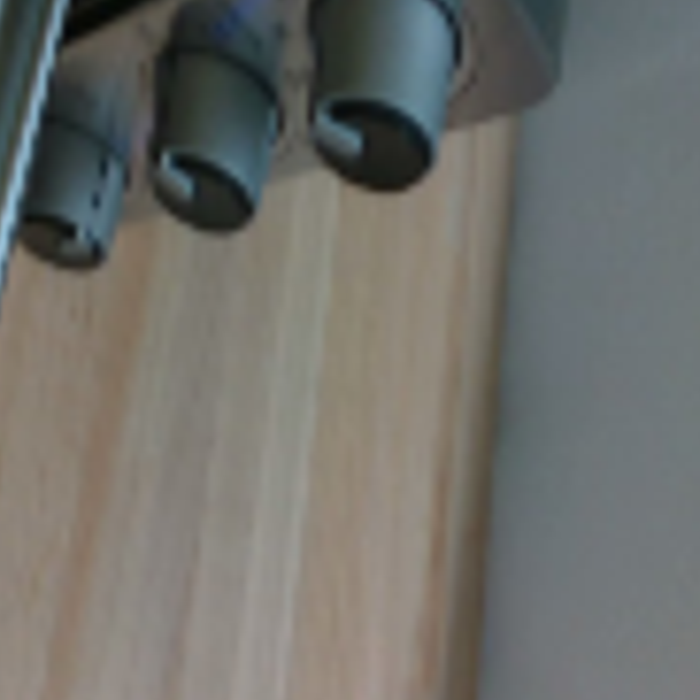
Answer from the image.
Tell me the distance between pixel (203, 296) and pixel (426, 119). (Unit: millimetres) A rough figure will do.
About 213 mm.

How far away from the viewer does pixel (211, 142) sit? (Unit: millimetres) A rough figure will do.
About 251 mm.

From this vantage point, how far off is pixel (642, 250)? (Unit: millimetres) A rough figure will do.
About 577 mm.

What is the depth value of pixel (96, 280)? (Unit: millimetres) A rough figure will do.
About 374 mm.

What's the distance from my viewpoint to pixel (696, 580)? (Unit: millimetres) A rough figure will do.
About 515 mm.

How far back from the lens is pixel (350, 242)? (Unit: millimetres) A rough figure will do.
About 497 mm.

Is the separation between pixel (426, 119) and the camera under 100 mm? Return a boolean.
False

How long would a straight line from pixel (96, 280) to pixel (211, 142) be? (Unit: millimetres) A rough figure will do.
About 140 mm.

